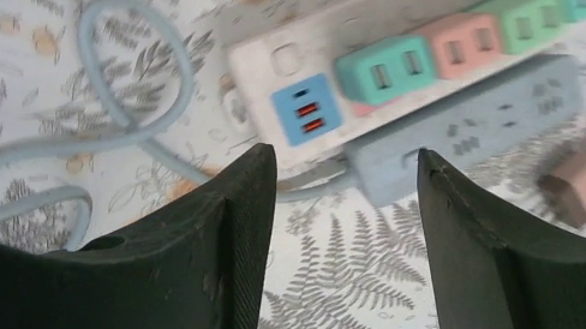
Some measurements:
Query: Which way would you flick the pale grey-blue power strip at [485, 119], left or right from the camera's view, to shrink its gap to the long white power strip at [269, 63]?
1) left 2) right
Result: 1)
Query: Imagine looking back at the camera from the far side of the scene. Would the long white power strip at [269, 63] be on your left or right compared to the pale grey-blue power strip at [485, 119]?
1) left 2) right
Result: 2)
